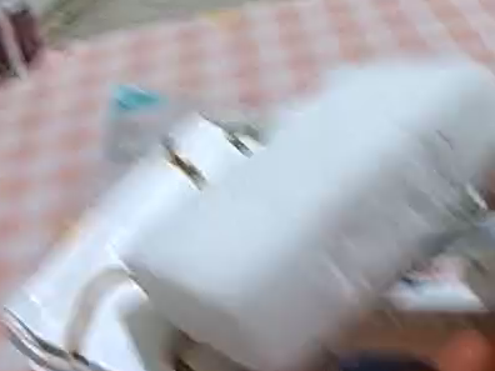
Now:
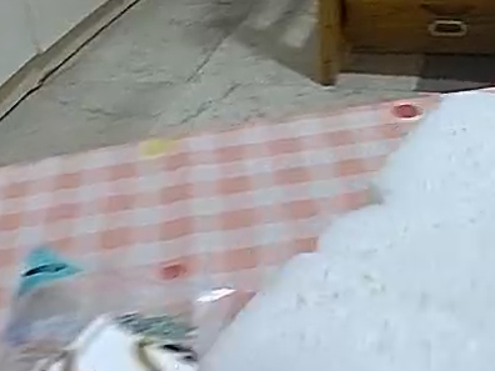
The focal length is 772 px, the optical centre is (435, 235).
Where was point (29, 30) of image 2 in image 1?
out of view
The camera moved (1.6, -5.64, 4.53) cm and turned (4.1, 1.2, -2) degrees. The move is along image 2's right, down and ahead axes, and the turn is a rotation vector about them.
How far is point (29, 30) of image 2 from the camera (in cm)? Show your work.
Match in image 1: out of view, so can't triangulate
Depth ≈ 135.2 cm
